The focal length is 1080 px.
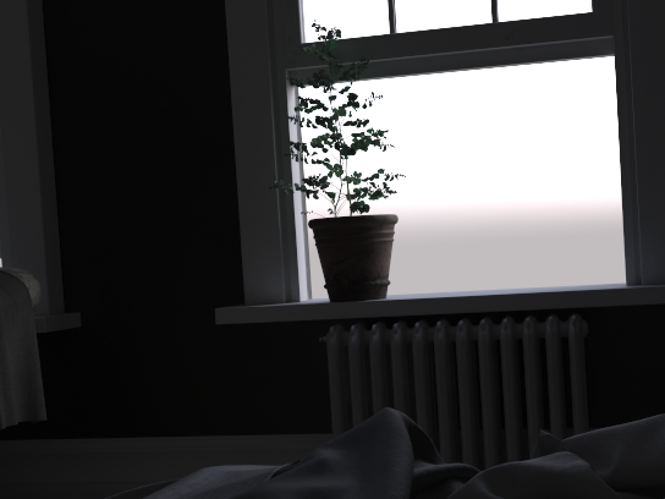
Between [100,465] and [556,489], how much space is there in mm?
3687

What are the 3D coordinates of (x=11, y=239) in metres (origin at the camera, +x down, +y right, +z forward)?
(-0.04, -1.44, 4.98)

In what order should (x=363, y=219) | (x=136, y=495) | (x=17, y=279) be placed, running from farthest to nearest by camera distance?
(x=363, y=219) → (x=17, y=279) → (x=136, y=495)

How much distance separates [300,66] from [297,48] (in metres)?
0.08

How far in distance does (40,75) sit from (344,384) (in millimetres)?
1999

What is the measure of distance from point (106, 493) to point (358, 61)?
2254 millimetres

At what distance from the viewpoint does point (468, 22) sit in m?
4.44

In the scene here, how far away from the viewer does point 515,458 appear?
4.11 m

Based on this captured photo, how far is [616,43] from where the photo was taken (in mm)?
4257

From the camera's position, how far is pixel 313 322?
473 centimetres

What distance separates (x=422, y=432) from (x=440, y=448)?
7.15ft

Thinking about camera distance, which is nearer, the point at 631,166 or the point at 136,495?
the point at 136,495

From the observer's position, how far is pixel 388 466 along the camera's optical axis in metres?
1.68

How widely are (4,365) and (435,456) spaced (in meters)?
2.16

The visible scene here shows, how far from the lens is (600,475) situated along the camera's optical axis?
173cm

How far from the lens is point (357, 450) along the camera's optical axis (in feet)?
5.97

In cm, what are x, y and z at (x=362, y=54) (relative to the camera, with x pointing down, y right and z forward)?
(-81, 13, 454)

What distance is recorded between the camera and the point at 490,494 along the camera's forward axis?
1.66m

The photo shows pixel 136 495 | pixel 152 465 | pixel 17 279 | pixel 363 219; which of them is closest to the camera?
pixel 136 495

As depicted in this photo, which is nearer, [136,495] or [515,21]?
[136,495]

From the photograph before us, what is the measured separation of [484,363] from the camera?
4134 millimetres

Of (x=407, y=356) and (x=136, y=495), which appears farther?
(x=407, y=356)

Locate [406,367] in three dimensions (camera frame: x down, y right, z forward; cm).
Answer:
(47, 30, 433)
